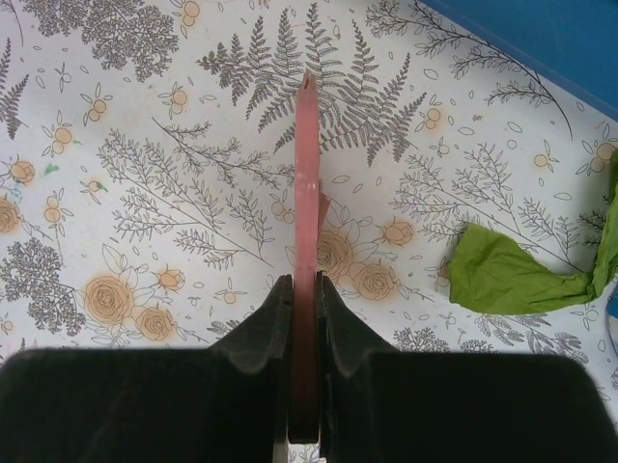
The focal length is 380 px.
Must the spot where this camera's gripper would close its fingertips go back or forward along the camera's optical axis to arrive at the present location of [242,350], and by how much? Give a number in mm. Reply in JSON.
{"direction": "back", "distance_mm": 73}

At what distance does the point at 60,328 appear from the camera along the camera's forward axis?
30.2 cm

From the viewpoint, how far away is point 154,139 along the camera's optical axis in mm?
274

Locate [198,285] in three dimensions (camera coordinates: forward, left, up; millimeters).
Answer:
(287, 84, -37)

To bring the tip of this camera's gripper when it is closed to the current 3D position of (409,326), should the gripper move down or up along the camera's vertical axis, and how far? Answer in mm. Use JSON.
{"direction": "down", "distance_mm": 48}

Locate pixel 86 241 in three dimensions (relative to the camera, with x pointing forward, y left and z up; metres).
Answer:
(0.290, 0.172, -0.005)

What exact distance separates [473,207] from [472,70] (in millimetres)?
91

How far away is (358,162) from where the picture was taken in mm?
265

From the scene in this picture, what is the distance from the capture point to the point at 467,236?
0.840 feet

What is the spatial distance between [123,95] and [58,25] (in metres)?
0.067

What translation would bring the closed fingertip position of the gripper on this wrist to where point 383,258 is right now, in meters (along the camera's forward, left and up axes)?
(0.123, -0.055, 0.003)

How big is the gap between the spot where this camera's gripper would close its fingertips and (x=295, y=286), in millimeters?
21

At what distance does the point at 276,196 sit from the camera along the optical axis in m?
0.273

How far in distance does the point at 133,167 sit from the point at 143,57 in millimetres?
78

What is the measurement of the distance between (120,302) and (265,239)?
12.6 centimetres

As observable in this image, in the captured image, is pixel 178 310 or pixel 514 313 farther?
pixel 178 310

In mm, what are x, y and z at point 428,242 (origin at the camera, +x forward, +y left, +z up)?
(268, -84, -5)

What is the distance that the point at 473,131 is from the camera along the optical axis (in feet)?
0.839

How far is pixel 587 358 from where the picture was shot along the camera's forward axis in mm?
270

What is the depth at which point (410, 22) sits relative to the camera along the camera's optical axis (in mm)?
249

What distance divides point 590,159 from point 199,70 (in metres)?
0.274

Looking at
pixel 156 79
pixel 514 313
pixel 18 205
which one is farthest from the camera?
pixel 18 205

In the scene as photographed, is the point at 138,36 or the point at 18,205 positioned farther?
the point at 18,205

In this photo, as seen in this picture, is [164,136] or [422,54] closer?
[422,54]

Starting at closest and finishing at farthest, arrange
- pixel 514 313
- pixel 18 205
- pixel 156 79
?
pixel 514 313
pixel 156 79
pixel 18 205

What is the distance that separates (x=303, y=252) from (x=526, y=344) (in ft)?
0.710

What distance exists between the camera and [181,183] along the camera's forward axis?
10.92 inches
